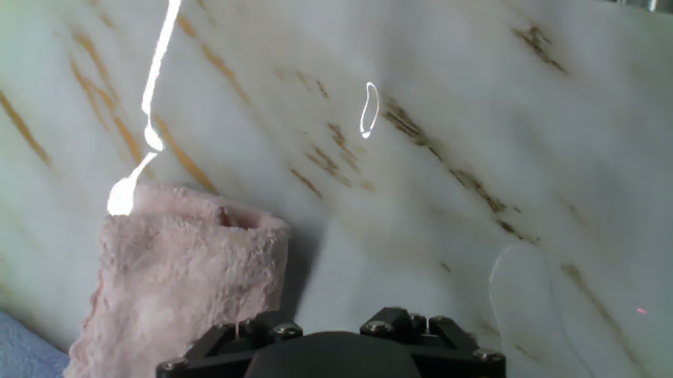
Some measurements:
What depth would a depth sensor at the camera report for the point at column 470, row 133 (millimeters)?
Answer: 303 millimetres
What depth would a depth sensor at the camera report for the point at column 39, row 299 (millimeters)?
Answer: 330 millimetres
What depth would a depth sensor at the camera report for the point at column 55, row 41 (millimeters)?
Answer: 340 millimetres
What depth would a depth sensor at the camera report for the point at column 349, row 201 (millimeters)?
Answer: 310 millimetres
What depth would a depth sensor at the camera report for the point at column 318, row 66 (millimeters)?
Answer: 316 millimetres
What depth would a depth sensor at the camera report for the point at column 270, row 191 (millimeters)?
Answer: 316 millimetres
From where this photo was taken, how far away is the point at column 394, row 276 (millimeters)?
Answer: 304 millimetres
